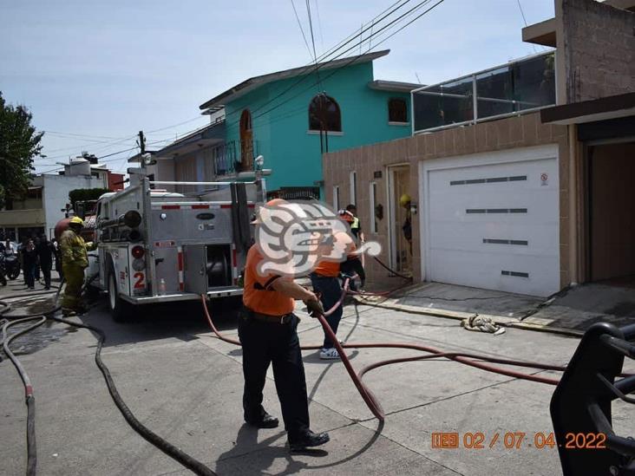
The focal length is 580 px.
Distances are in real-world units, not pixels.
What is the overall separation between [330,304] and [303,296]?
284cm

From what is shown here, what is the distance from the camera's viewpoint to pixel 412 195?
11.8 m

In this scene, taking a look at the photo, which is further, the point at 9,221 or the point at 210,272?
the point at 9,221

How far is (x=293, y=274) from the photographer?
4344mm

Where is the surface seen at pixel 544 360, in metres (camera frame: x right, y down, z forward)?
(2.39, 1.29, 6.14)

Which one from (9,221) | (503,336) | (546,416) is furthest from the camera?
(9,221)

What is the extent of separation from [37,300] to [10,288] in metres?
4.85

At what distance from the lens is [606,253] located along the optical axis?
9203 millimetres

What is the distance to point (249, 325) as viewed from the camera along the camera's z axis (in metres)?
4.42

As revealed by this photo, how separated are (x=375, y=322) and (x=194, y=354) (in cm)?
287

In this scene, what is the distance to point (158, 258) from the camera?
8906 millimetres

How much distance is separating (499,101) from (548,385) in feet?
20.6

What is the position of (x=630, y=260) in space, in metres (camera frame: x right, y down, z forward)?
(5.18, 0.37, 9.65)

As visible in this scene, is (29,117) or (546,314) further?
(29,117)

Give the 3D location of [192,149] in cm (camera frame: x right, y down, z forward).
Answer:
(-616, -435, 2861)

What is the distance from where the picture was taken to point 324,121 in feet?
72.3

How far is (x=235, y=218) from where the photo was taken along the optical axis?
938 centimetres

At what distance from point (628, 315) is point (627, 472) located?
6.23m

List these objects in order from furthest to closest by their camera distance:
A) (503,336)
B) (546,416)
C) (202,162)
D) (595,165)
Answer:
(202,162) → (595,165) → (503,336) → (546,416)

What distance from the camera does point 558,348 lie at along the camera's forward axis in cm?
658

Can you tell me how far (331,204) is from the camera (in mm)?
14570

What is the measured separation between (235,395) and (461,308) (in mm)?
4779

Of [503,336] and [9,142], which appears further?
[9,142]
